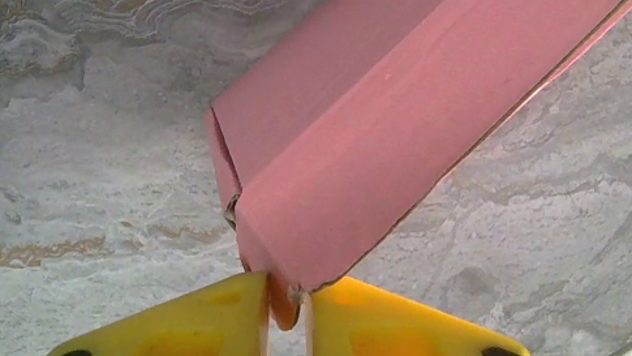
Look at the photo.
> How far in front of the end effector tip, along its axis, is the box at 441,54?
Roughly 2.0 centimetres.
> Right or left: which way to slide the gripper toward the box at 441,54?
right
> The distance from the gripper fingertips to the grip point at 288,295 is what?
The gap is 0.6 centimetres.
